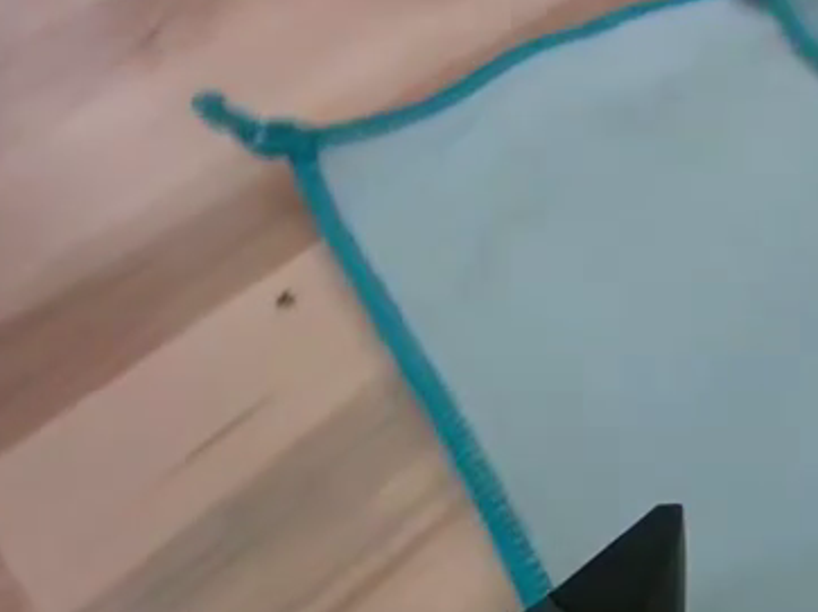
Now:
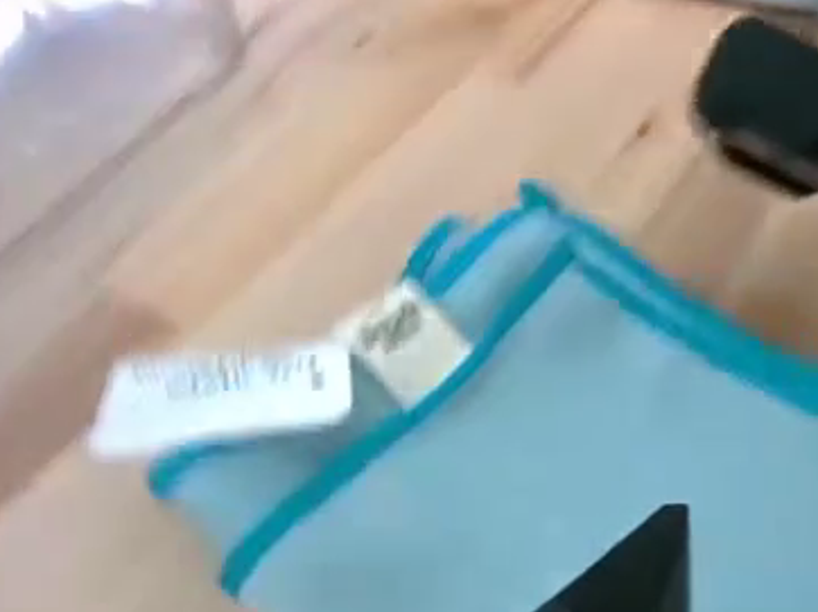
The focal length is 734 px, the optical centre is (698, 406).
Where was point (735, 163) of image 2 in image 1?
out of view
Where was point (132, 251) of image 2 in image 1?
out of view
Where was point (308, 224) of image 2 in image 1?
out of view
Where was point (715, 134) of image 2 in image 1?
moved
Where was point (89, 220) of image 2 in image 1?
out of view
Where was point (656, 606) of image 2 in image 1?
on the gripper
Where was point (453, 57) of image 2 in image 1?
out of view
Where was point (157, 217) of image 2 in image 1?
out of view
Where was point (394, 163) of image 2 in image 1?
out of view
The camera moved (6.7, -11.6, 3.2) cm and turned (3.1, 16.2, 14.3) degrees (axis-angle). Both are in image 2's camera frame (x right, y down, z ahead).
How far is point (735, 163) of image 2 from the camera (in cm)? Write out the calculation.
Match in image 1: out of view, so can't triangulate
Depth ≈ 22.4 cm
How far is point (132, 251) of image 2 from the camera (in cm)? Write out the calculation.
Match in image 1: out of view, so can't triangulate
Depth ≈ 21.8 cm
